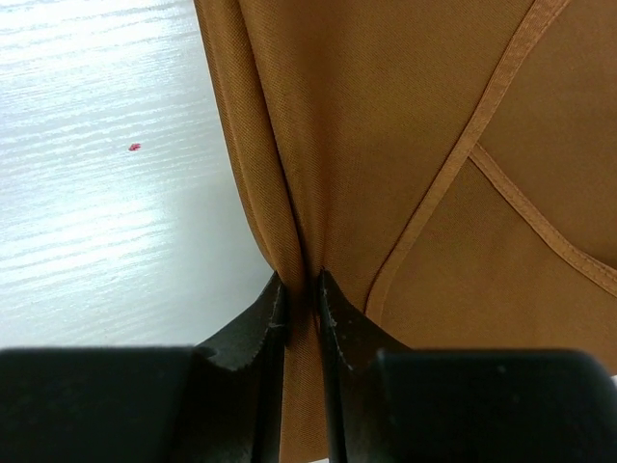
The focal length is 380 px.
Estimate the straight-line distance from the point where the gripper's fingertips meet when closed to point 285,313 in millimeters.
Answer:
18

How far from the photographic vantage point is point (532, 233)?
0.569 ft

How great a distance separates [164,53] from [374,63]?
7.1 cm

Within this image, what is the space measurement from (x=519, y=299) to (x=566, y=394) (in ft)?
0.561

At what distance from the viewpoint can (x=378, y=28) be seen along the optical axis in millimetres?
130

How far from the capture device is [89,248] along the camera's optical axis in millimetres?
132

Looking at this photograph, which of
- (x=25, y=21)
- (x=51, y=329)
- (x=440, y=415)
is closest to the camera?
(x=440, y=415)

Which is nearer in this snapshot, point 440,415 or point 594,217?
point 440,415

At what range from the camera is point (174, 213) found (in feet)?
0.448

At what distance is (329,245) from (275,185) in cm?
3.5

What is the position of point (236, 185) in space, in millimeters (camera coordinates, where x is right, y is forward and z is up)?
(-25, 139, 16)

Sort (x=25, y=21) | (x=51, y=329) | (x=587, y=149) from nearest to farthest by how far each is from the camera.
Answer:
1. (x=25, y=21)
2. (x=51, y=329)
3. (x=587, y=149)

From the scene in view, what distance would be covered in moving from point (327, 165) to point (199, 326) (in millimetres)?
81

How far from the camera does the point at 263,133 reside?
0.125 m

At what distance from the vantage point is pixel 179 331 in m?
0.150

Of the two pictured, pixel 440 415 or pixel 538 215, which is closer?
pixel 440 415

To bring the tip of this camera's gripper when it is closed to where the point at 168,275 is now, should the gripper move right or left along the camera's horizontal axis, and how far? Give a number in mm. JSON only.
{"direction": "left", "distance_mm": 50}

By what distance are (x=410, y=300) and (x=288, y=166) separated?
8.3 cm

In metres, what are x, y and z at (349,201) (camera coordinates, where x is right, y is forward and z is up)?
(0.016, 0.145, 0.011)

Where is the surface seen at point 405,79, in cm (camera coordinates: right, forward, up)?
(3.6, 13.9, 5.5)

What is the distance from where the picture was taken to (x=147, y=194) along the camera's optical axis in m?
0.132

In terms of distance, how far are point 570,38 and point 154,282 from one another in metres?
0.189

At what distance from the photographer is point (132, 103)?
12.3cm

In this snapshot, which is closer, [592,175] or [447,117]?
[447,117]

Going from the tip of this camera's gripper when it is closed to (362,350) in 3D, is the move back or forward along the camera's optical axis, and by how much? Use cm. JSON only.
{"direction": "back", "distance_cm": 6.7}

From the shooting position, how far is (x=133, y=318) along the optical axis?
0.143 meters

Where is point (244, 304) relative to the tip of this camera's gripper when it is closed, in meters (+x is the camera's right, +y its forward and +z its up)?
(-0.023, 0.004, -0.009)
